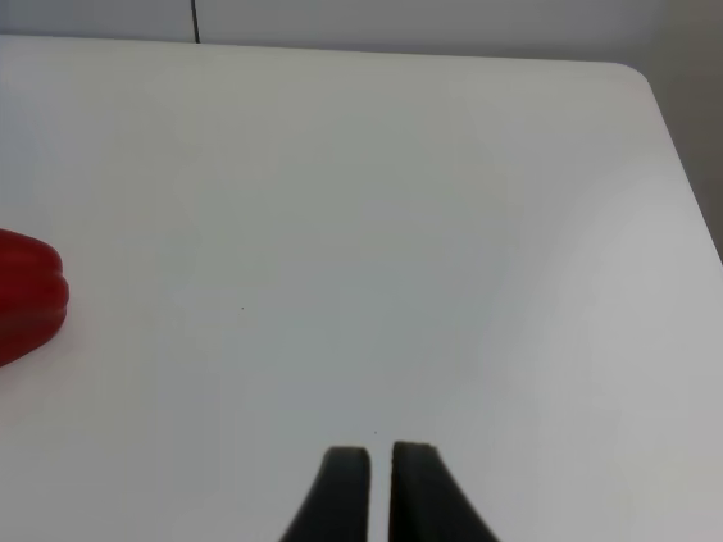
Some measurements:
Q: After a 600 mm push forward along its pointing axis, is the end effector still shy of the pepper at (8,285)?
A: No.
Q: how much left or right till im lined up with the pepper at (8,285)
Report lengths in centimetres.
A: Probably 18.0 cm to the left.
